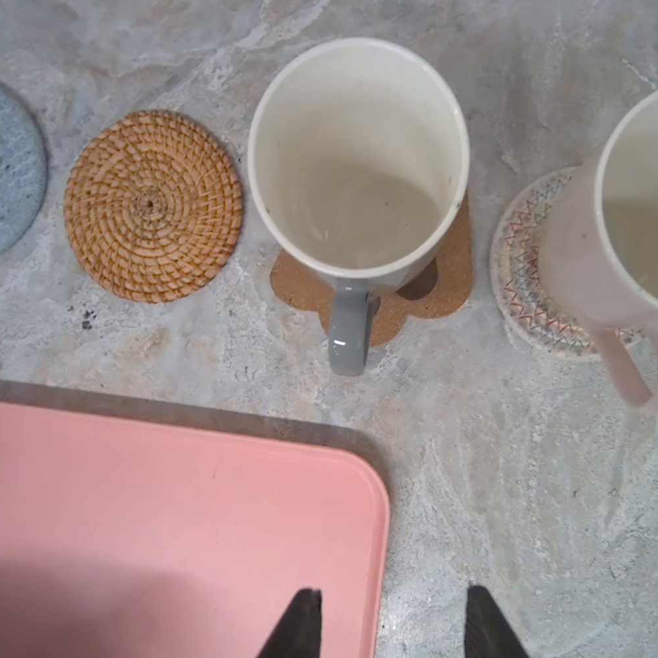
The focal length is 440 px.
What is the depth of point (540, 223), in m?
0.264
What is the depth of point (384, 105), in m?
0.183
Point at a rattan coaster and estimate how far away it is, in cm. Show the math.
Location: (152, 206)
Endpoints: (88, 273), (217, 144)
Apparent span = sqrt((217 - 88)^2 + (273 - 144)^2) = 182 px
Actual span: about 10.8 cm
Depth = focal length * actual span / apparent span = 440 * 10.8 / 182 = 26.1 cm
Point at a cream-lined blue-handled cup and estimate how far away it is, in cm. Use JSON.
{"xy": [355, 93], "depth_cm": 17.9}
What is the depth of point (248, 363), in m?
0.272
